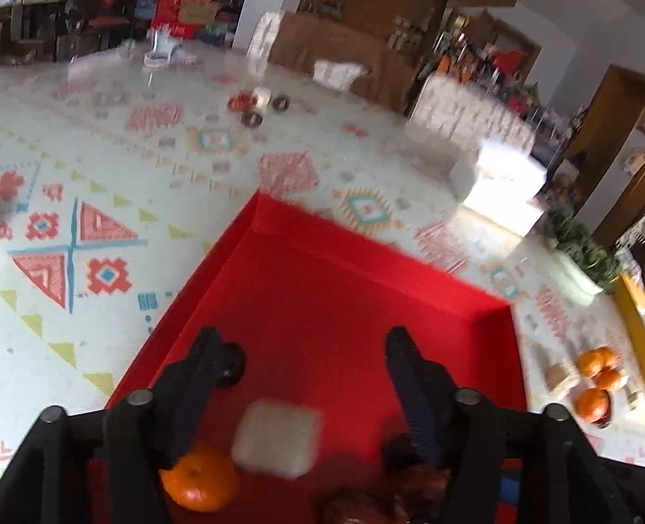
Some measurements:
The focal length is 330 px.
Question: How far away does the spot at (205, 446) sit from the point where this was shot?
Answer: about 119 millimetres

Question: what depth is the spot at (36, 126) at
Answer: about 244 millimetres

Question: How much distance separates the camera from the spot at (268, 439)?
Answer: about 122 millimetres

Question: From the camera's viewpoint, is the spot at (527, 243) closer in than the spot at (87, 308)? Yes or no?
Answer: no

Question: Where along the depth axis is the spot at (77, 162), counting from the camera?
Answer: about 232 millimetres

